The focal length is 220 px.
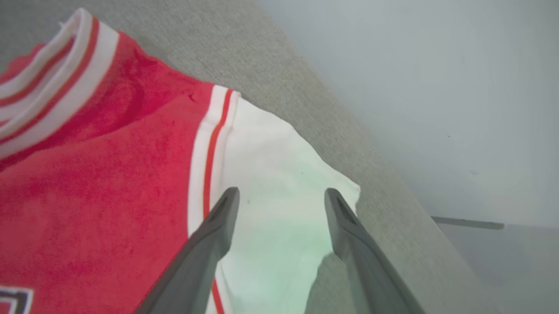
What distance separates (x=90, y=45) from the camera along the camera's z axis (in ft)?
0.465

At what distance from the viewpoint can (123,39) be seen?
152 mm

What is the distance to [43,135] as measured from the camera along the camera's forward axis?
12.7 cm

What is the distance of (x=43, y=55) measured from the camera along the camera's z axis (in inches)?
5.20

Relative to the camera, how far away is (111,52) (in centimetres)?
14.7

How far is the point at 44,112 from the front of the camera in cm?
12.7
